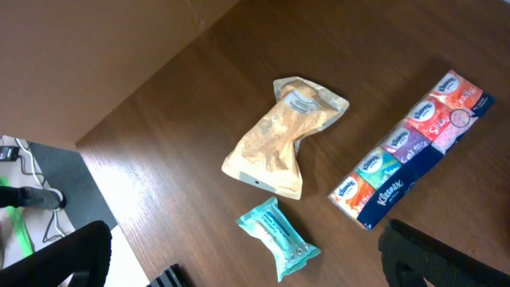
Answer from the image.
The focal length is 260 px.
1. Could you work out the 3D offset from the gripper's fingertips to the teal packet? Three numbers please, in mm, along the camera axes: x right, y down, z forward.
(13, 90, 314)
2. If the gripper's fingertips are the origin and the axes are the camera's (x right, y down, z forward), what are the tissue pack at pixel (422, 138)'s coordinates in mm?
(244, -42, 279)
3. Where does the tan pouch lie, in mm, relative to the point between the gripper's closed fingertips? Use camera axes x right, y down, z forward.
(7, 0, 353)
